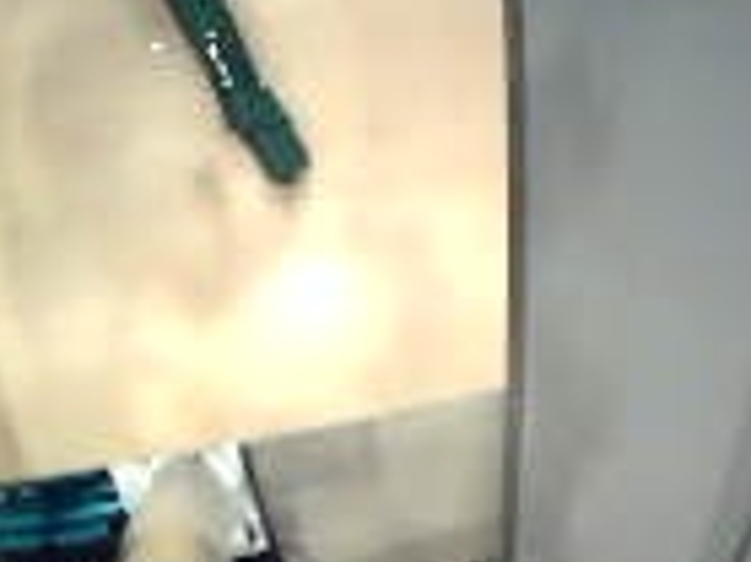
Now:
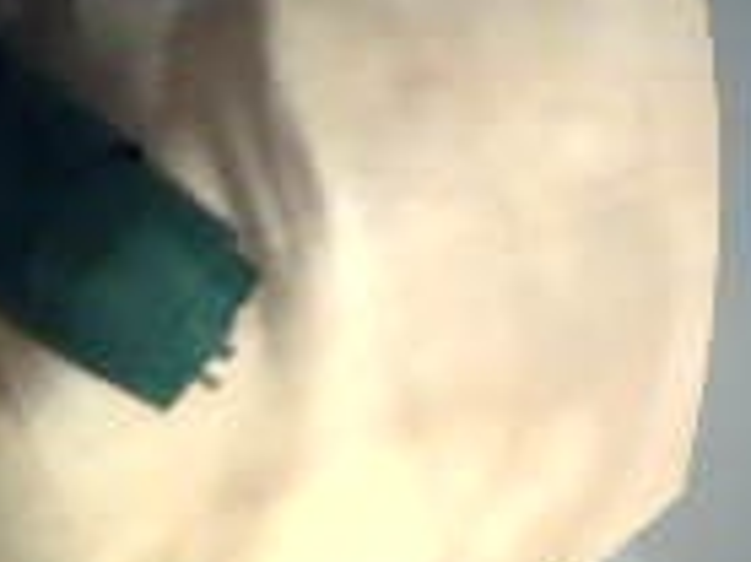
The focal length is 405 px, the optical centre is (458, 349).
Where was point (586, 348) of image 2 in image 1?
[421, 242]
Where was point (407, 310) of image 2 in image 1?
[351, 199]
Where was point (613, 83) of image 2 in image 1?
[443, 143]
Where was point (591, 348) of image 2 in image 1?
[424, 243]
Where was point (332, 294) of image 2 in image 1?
[330, 186]
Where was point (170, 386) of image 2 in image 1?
[287, 180]
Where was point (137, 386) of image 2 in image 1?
[280, 176]
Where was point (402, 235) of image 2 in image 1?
[355, 175]
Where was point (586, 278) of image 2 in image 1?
[423, 212]
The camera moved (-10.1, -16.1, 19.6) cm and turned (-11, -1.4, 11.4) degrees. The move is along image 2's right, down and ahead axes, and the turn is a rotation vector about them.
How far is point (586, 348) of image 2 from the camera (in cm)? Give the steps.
Same point in image 1: (421, 242)
Lens distortion: small
With the camera's turn undone = (421, 242) rotated by (11, 1.4, -11.4) degrees = (399, 164)
Parallax in x = 399 − 586 = -187 px
Pixels from centre = 399 − 458 = -59 px
Depth = (focal length × move right − pixels from centre × move ahead) ÷ parallax = (405 × (-10.1) − (-59) × 19.6) ÷ (-187) = (-4090.5 − (-1156.4)) ÷ (-187) = -2934.1 ÷ (-187) = 15.7 cm
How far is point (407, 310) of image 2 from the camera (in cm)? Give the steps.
Same point in image 1: (351, 199)
Lens distortion: too large to triangulate
Depth ≈ 11.1 cm
